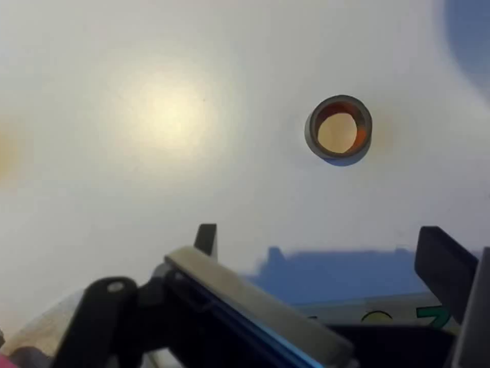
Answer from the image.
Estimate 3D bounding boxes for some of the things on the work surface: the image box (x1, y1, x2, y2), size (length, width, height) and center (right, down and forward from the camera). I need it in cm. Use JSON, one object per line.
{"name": "brown ring", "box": [305, 95, 372, 160], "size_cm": [4.8, 4.5, 2.4], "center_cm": [6.9, -4.1, 28.5]}

